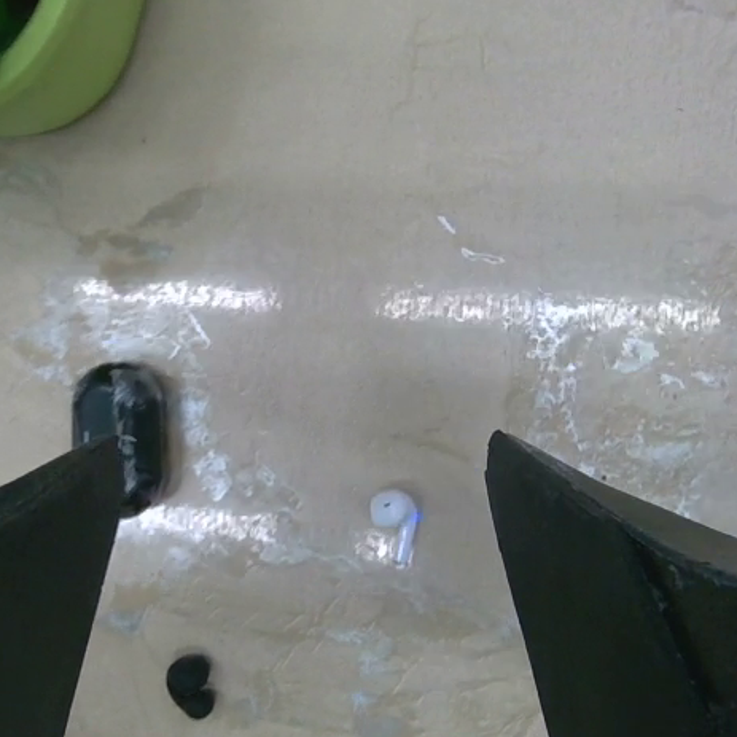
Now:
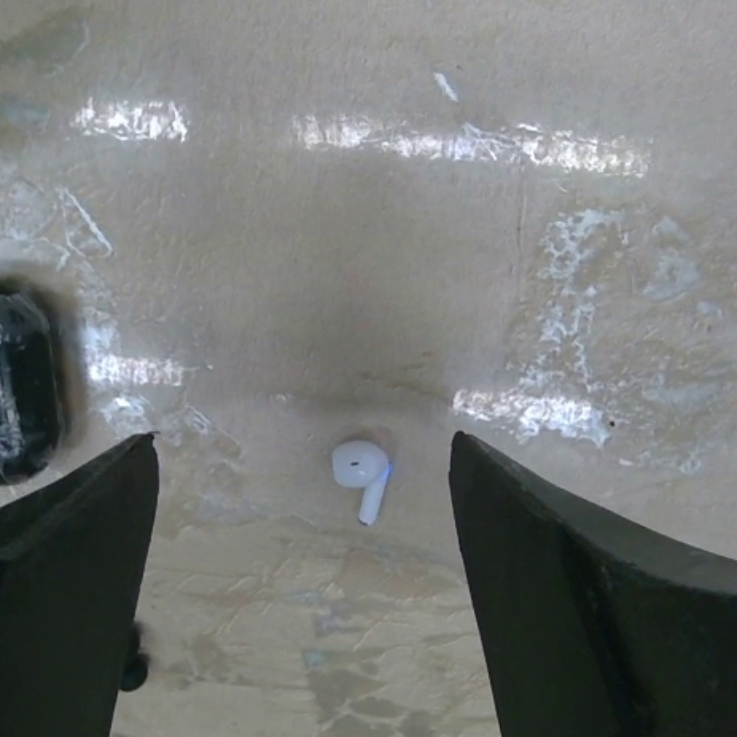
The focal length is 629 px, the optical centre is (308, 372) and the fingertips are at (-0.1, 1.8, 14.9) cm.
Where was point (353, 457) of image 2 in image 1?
[386, 501]
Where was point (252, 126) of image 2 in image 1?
[311, 255]
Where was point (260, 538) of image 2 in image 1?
[313, 579]
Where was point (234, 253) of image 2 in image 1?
[297, 344]
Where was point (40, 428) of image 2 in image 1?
[148, 472]
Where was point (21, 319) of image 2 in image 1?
[143, 387]
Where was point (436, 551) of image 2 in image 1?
[463, 594]
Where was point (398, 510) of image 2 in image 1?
[427, 554]
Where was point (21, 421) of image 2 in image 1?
[136, 464]
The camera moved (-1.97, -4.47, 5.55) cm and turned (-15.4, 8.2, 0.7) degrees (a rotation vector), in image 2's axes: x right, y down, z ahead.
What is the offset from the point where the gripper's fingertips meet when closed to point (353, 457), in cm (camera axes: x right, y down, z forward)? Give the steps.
In image 1: (386, 501)
Lens distortion: small
With the camera's turn undone = (386, 501) rotated by (15.4, -8.2, -0.7) degrees = (295, 329)
Disparity in y = 329 − 457 = -128 px
Pixels from centre = 329 − 372 = -43 px
Depth = (focal length × move down − pixels from centre × move ahead) / disparity = (629 × (-4.47) − (-43) × 5.55) / (-128) = (-2811.63 − (-238.65)) / (-128) = -2572.98 / (-128) = 20.1 cm
Right of the camera = (x − centre x) × depth / focal length = (353 − 308) × 20.1 / 629 = 1.4 cm
Down from the camera = (y − centre y) × depth / focal length = (457 − 372) × 20.1 / 629 = 2.7 cm
Offset = (right, down, depth) − fingertips = (1.4, 2.7, 20.1) − (-0.1, 1.8, 14.9) = (1.5, 0.9, 5.2) cm
Between the fingers? no
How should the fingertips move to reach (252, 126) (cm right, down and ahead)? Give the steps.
In image 1: (311, 255)
Lens distortion: small
With the camera's turn undone = (311, 255) rotated by (15.4, -8.2, -0.7) degrees = (213, 64)
Disparity in y = 64 − 126 = -62 px
Pixels from centre = 64 − 372 = -308 px
Depth = (focal length × move down − pixels from centre × move ahead) / disparity = (629 × (-4.47) − (-308) × 5.55) / (-62) = (-2811.63 − (-1709.4)) / (-62) = -1102.23 / (-62) = 17.8 cm
Right of the camera = (x − centre x) × depth / focal length = (252 − 308) × 17.8 / 629 = -1.6 cm
Down from the camera = (y − centre y) × depth / focal length = (126 − 372) × 17.8 / 629 = -7.0 cm
Offset = (right, down, depth) − fingertips = (-1.6, -7.0, 17.8) − (-0.1, 1.8, 14.9) = (-1.5, -8.8, 2.9) cm
Between the fingers? no
